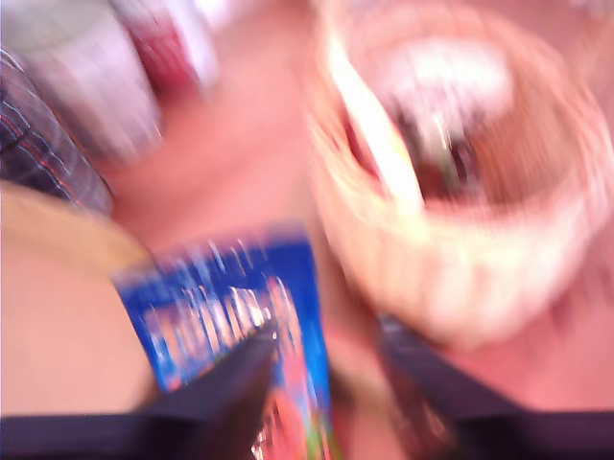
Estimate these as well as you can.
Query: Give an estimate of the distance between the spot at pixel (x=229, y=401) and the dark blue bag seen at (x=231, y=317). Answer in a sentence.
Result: Between the spot at pixel (x=229, y=401) and the dark blue bag seen at (x=231, y=317), the distance is 16.4 cm.
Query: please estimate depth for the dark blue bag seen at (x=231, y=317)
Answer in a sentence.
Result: The z-distance from the camera to the dark blue bag seen at (x=231, y=317) is 24.6 cm.
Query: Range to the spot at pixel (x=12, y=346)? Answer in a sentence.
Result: The camera is separated from the spot at pixel (x=12, y=346) by 27.4 cm.
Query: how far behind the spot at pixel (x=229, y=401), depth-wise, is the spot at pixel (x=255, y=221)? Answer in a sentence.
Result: Along the viewing axis, the spot at pixel (x=255, y=221) lies beyond the spot at pixel (x=229, y=401) by 29.4 cm.
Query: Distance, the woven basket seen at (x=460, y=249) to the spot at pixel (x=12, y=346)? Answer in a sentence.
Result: The woven basket seen at (x=460, y=249) and the spot at pixel (x=12, y=346) are 27.9 cm apart.
